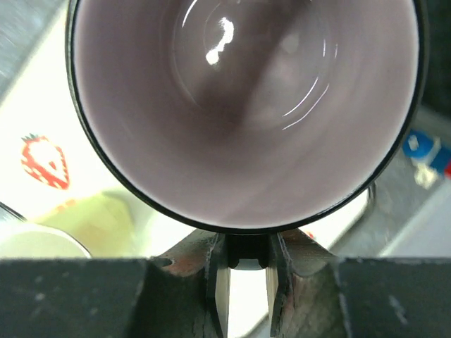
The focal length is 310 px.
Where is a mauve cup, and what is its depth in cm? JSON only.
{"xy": [246, 98], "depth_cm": 13.1}
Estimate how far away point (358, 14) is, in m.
0.097
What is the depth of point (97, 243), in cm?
24.8
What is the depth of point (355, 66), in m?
0.104
